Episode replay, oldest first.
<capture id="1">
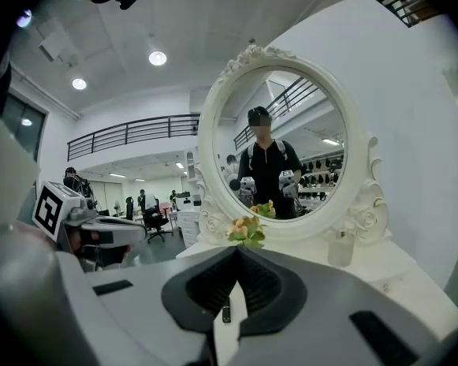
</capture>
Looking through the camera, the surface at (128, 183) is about 4.18 m away.
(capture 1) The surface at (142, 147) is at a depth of 3.24 m.
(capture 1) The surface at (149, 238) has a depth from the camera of 2.67 m.
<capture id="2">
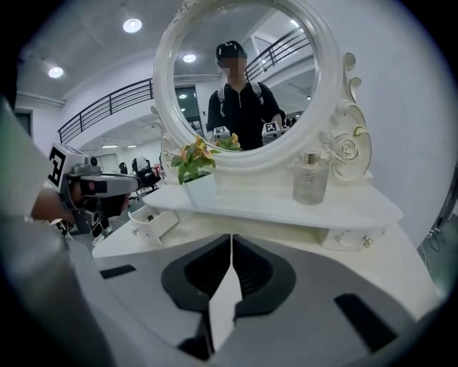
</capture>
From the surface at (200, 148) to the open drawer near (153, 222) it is 0.23 m.
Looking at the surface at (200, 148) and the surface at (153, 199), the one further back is the surface at (153, 199).
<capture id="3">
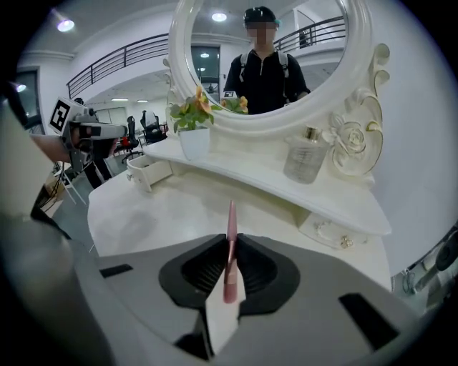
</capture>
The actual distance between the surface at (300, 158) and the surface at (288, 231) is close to 0.15 m.
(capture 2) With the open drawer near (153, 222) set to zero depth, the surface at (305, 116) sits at -0.06 m.
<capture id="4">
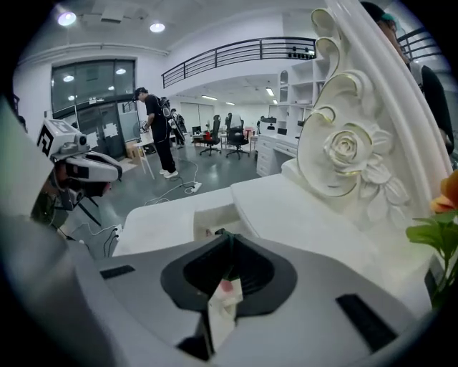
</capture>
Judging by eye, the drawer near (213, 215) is 0.19 m from the camera.
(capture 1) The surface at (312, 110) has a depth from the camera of 2.11 m.
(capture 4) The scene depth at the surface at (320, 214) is 0.13 m.
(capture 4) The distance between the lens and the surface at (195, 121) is 4.40 m.
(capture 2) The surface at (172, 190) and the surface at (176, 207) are 0.14 m apart.
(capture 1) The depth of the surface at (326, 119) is 1.97 m.
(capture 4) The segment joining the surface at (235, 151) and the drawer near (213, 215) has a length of 3.17 m.
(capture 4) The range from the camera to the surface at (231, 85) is 3.08 m.
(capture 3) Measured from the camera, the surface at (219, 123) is 0.27 m away.
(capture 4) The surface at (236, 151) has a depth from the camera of 3.05 m.
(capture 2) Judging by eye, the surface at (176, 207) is 0.26 m from the camera.
